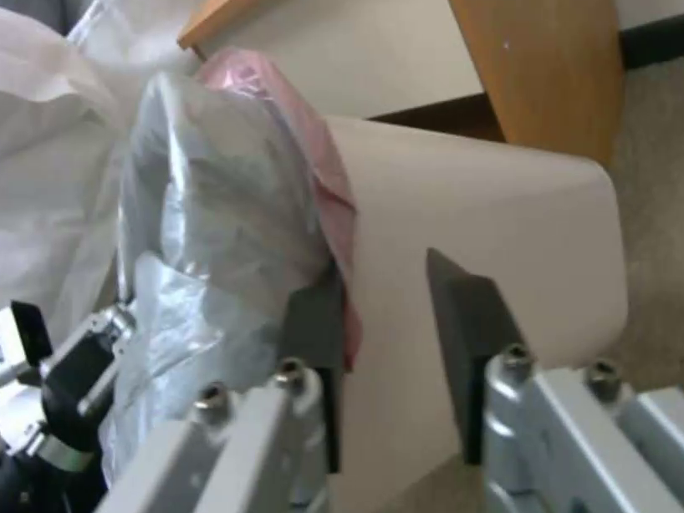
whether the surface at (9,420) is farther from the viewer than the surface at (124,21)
nope
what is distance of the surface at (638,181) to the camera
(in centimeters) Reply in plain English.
Roughly 51.9 cm from the viewpoint.
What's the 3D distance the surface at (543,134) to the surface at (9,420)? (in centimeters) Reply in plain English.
Somewhere around 49.7 cm.
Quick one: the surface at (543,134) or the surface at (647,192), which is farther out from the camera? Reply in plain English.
The farther one is the surface at (647,192).
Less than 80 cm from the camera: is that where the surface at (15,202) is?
yep
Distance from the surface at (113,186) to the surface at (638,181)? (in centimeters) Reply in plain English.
Around 67.5 cm, point to point.
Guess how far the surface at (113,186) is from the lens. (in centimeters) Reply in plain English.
The surface at (113,186) sits about 50.3 cm away.
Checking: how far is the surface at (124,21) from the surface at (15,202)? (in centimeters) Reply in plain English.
Around 24.0 cm, point to point.
